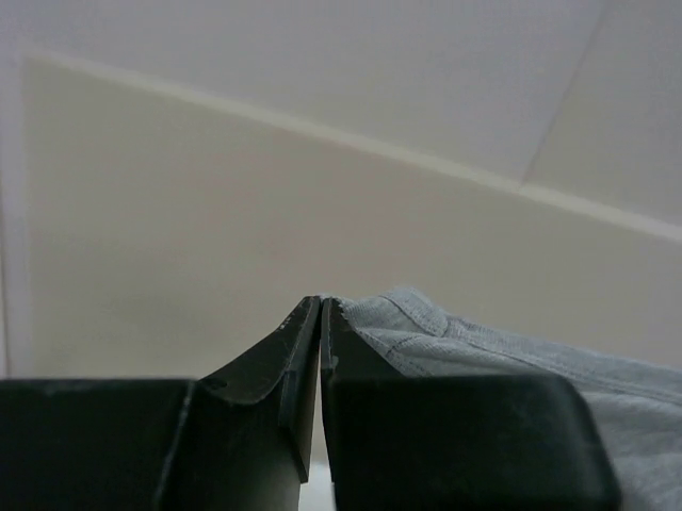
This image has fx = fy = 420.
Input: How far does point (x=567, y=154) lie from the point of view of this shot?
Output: About 519 mm
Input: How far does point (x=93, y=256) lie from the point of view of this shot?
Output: About 589 mm
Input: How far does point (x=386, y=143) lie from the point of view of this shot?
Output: About 520 mm
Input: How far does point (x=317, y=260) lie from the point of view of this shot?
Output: About 578 mm
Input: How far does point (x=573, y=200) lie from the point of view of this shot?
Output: About 540 mm
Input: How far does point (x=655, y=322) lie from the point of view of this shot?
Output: About 602 mm
